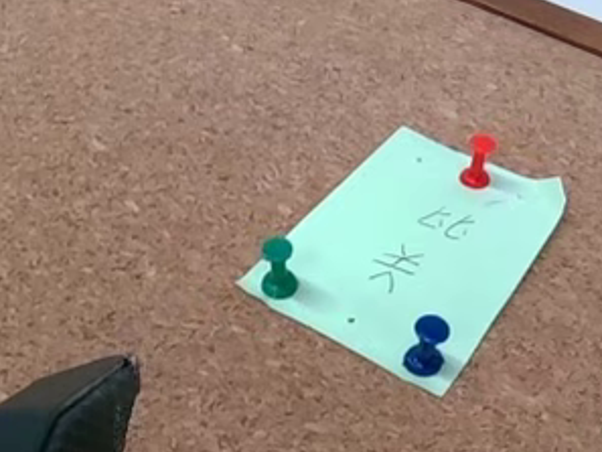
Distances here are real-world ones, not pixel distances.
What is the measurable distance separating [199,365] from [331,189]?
6.5cm

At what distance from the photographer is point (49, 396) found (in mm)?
84

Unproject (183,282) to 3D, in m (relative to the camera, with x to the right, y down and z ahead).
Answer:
(-0.026, 0.013, 0.176)

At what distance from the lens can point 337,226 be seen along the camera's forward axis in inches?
7.62

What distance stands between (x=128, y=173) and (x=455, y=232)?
83 millimetres

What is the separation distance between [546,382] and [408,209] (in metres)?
0.058

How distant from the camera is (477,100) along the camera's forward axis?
9.45 inches

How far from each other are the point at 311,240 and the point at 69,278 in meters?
0.056

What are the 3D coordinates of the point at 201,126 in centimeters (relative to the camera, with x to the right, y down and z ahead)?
(-2.7, -2.7, 22.0)

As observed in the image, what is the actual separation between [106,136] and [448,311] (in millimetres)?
102

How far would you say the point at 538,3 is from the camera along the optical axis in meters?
0.288

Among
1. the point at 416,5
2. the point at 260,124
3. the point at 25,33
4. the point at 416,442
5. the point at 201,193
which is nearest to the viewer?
the point at 416,442

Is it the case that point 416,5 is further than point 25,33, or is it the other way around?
point 416,5

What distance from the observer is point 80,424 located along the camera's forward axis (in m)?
0.080

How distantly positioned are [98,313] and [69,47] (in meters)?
0.110

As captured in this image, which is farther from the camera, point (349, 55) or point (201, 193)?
point (349, 55)

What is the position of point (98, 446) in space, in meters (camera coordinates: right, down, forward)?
(-0.023, 0.025, 0.086)

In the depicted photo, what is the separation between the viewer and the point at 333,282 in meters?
0.179

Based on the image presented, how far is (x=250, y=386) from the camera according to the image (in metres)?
0.155

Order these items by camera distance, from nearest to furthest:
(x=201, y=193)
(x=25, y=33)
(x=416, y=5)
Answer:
(x=201, y=193), (x=25, y=33), (x=416, y=5)

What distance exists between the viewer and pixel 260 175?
8.12 inches

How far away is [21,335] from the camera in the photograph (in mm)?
161

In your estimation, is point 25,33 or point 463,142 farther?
point 25,33
